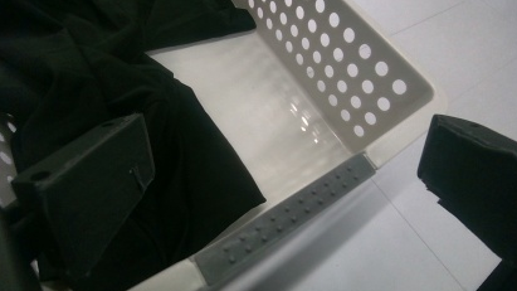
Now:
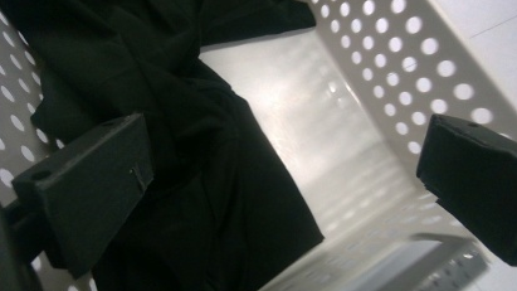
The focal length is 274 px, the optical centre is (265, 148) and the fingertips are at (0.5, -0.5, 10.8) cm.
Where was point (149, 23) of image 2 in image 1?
[97, 24]
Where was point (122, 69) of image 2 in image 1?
[62, 48]
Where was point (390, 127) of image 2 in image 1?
[331, 110]
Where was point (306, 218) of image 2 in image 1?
[249, 185]
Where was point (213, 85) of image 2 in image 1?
[153, 68]
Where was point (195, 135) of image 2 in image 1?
[129, 101]
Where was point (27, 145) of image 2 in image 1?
out of view
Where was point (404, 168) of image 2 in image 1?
[342, 139]
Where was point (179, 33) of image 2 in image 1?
[122, 28]
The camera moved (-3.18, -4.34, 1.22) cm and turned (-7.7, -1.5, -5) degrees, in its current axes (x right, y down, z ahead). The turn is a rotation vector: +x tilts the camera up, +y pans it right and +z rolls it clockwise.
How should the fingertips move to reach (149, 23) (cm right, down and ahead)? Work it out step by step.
Match in image 1: (97, 24)
Lens distortion: small
Corrected for the turn = (97, 24) rotated by (7.7, 1.5, 5) degrees = (108, -36)
Disparity in y = -36 − 23 = -59 px
Pixels from centre = -36 − 148 = -184 px
Depth = (focal length × move down − pixels from centre × move ahead) / disparity = (274 × (-4.34) − (-184) × 1.22) / (-59) = (-1189.16 − (-224.48)) / (-59) = -964.68 / (-59) = 16.4 cm
Right of the camera = (x − centre x) × depth / focal length = (149 − 265) × 16.4 / 274 = -6.9 cm
Down from the camera = (y − centre y) × depth / focal length = (23 − 148) × 16.4 / 274 = -7.5 cm
From the fingertips = (right, down, depth) − fingertips = (-6.9, -7.5, 16.4) − (0.5, -0.5, 10.8) = (-7.4, -7.0, 5.6) cm
Is that point where the fingertips would close? no
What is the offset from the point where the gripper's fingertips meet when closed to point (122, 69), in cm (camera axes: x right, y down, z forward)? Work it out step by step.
Match in image 1: (62, 48)
Lens distortion: small
Corrected for the turn = (62, 48) rotated by (7.7, 1.5, 5) degrees = (72, -12)
Disparity in y = -12 − 69 = -81 px
Pixels from centre = -12 − 148 = -160 px
Depth = (focal length × move down − pixels from centre × move ahead) / disparity = (274 × (-4.34) − (-160) × 1.22) / (-81) = (-1189.16 − (-195.2)) / (-81) = -993.96 / (-81) = 12.3 cm
Right of the camera = (x − centre x) × depth / focal length = (122 − 265) × 12.3 / 274 = -6.4 cm
Down from the camera = (y − centre y) × depth / focal length = (69 − 148) × 12.3 / 274 = -3.5 cm
From the fingertips = (right, down, depth) − fingertips = (-6.4, -3.5, 12.3) − (0.5, -0.5, 10.8) = (-6.9, -3.0, 1.5) cm
Is that point where the fingertips would close? no
